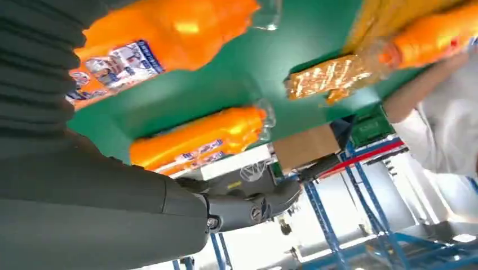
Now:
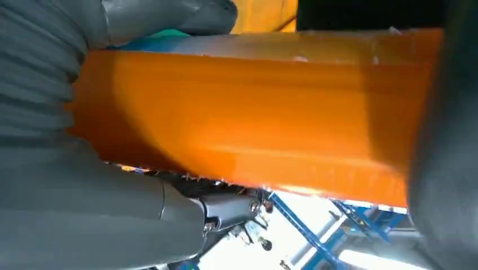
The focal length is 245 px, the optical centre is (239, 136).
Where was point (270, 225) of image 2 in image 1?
[297, 213]
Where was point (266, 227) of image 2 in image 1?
[291, 213]
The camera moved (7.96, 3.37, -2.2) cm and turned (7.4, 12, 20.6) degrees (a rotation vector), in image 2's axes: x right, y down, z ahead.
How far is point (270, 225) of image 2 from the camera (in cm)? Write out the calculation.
In image 1: (297, 213)
Lens distortion: small
With the camera's turn undone = (297, 213) rotated by (-7.4, -12, -20.6) degrees = (276, 228)
Shift in x = 276 - 270 = 6 px, too small to triangulate
Depth by eye ≈ 413.1 cm
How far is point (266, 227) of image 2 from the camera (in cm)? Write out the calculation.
In image 1: (291, 213)
Lens distortion: small
With the camera's turn undone = (291, 213) rotated by (-7.4, -12, -20.6) degrees = (271, 231)
Shift in x = 271 - 266 = 5 px, too small to triangulate
Depth by eye ≈ 404.6 cm
